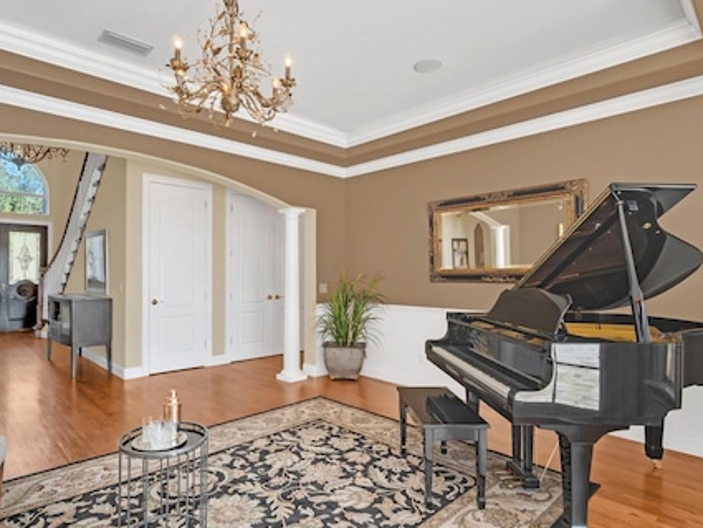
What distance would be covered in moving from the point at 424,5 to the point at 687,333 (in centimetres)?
250

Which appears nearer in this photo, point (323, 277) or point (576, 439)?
point (576, 439)

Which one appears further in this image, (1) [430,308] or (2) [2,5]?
(1) [430,308]

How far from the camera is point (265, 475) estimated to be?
276 centimetres

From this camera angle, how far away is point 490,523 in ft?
7.81

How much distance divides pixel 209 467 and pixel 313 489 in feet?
2.41

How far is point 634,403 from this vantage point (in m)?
2.15

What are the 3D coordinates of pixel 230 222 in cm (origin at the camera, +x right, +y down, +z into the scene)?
(-177, -59, 630)

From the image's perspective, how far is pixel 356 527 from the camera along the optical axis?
2276 mm

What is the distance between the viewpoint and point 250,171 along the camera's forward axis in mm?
4856

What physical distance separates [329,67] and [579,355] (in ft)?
9.36

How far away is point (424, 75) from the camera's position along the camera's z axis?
13.0 feet

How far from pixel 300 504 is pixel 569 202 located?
3.33m

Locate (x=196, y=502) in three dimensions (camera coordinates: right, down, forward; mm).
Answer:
(-890, 1350, 2423)

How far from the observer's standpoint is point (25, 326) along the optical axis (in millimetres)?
9390

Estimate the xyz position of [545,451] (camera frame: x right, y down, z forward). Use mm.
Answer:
(1389, 1369, 3397)

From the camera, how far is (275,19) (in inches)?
118

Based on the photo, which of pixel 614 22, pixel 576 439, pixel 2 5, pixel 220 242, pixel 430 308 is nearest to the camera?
pixel 576 439

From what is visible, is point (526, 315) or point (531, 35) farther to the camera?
point (531, 35)

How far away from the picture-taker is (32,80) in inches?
123

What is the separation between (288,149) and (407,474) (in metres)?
3.66

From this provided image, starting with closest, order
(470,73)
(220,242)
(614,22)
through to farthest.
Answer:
(614,22)
(470,73)
(220,242)

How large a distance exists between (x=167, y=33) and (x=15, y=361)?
17.8 feet
